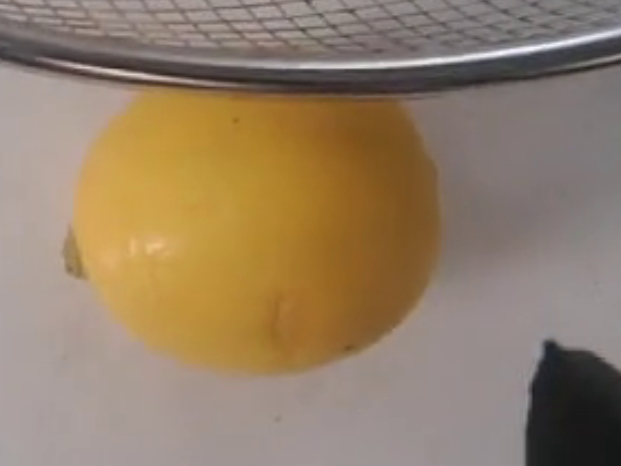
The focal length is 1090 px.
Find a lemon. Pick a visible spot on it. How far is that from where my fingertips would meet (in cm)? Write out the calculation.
Where the fingertips would meet: pixel (228, 428), depth ≈ 12.0 cm
Lemon: pixel (256, 236), depth ≈ 17.1 cm
Ahead = object depth − fingertip depth = 17.1 − 12.0 = 5.1 cm
Right of the fingertips ≈ 0.5 cm
Down from the fingertips ≈ -1.6 cm
Distance = √(ahead² + right² + down²) = √(5.1² + 0.5² + (-1.6)²) = 5.4 cm
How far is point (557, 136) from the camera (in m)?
0.24
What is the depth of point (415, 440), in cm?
23.0
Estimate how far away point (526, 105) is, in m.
0.24
